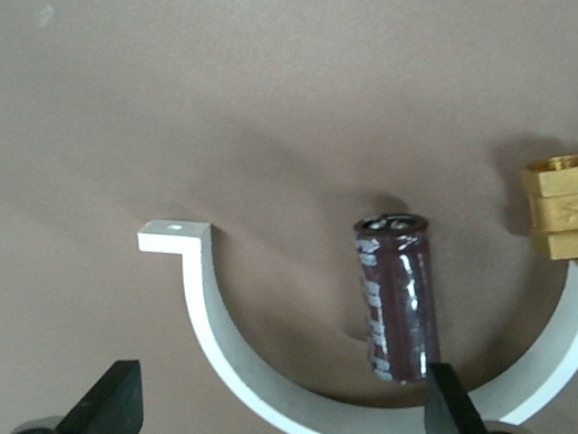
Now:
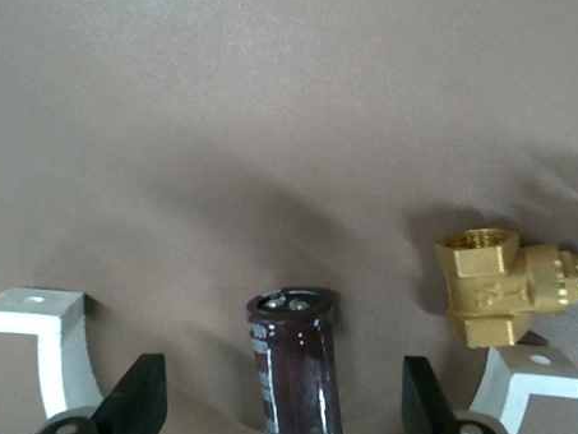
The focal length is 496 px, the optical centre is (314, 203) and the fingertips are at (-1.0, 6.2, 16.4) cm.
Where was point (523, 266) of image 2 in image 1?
out of view
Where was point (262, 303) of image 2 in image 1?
[366, 225]
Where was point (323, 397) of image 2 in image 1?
[422, 305]
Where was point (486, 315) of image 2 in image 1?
[569, 230]
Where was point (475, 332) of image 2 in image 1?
[558, 245]
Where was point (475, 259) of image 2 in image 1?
[558, 180]
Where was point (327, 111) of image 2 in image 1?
[419, 55]
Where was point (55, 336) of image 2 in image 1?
[197, 254]
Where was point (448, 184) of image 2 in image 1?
[530, 116]
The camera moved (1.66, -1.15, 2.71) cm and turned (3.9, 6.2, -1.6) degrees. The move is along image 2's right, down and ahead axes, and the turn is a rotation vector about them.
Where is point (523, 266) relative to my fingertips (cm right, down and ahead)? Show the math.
In image 1: out of view, so can't triangulate
Estimated depth ≈ 15.5 cm
Right of the camera = (x − centre x) × depth ÷ focal length = (523 − 314) × 15.5 ÷ 496 = 6.5 cm
Down from the camera = (y − centre y) × depth ÷ focal length = (266 − 203) × 15.5 ÷ 496 = 2.0 cm
Offset = (right, down, depth) − fingertips = (6.5, 2.0, 15.5) − (-1.0, 6.2, 16.4) = (7.5, -4.2, -0.9) cm
Between the fingers? no
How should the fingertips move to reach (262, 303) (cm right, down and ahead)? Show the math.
In image 1: (366, 225)
Lens distortion: small
With the camera's turn undone = (366, 225) rotated by (-3.9, -6.2, 1.6) degrees = (311, 259)
Disparity in x = 311 − 262 = 49 px
Pixels from centre = 311 − 314 = -3 px
Depth = (focal length × move right − pixels from centre × move ahead) ÷ disparity = (496 × 1.66 − (-3) × 2.71) ÷ 49 = (823.36 − (-8.13)) ÷ 49 = 831.49 ÷ 49 = 17.0 cm
Right of the camera = (x − centre x) × depth ÷ focal length = (262 − 314) × 17.0 ÷ 496 = -1.8 cm
Down from the camera = (y − centre y) × depth ÷ focal length = (303 − 203) × 17.0 ÷ 496 = 3.4 cm
Offset = (right, down, depth) − fingertips = (-1.8, 3.4, 17.0) − (-1.0, 6.2, 16.4) = (-0.8, -2.8, 0.6) cm
Between the fingers? no
